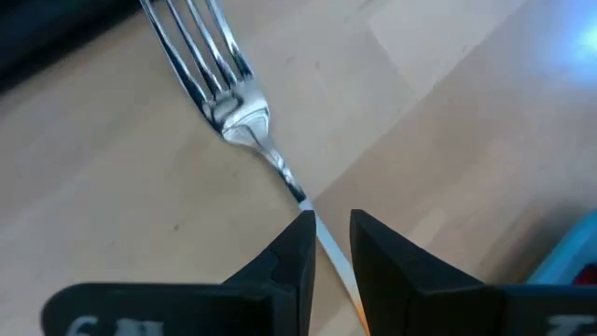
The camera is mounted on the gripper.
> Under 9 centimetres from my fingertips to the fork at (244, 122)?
yes
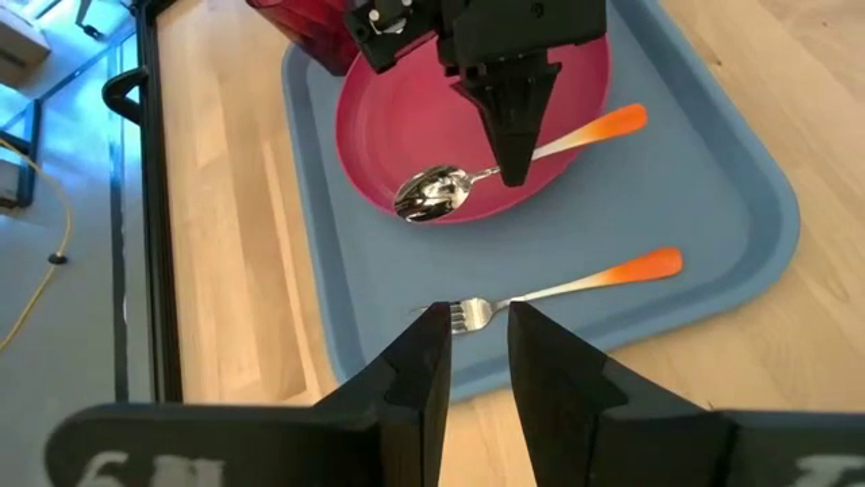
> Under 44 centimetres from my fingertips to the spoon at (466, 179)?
yes
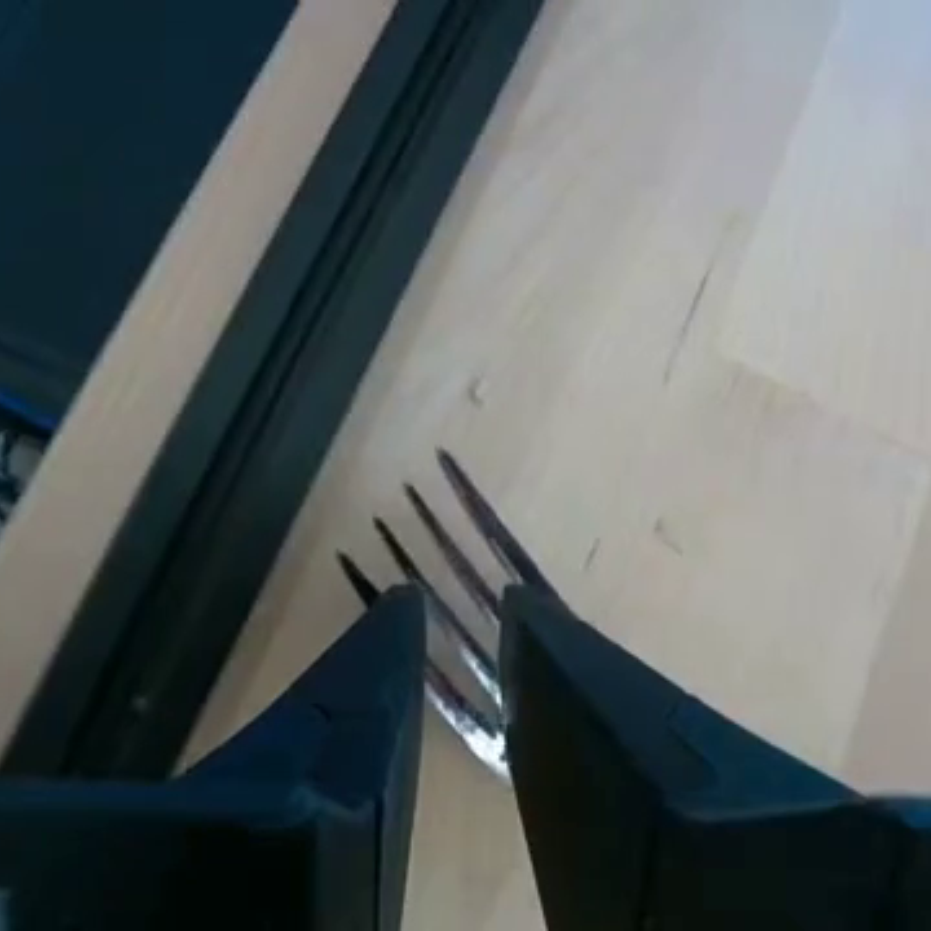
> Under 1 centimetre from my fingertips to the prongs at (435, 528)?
no
